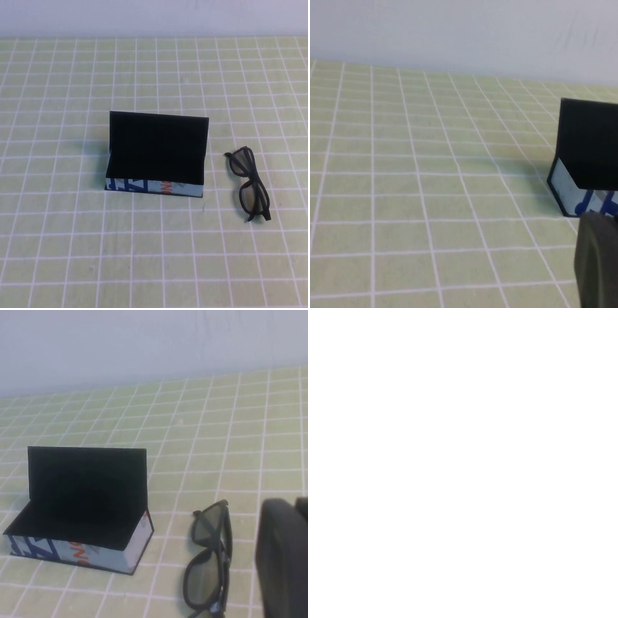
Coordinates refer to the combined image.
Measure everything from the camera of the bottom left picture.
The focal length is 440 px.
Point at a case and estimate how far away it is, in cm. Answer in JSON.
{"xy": [87, 501], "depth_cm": 51.4}
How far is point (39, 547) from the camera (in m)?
0.51
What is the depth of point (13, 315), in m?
0.84
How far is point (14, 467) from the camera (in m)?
0.73
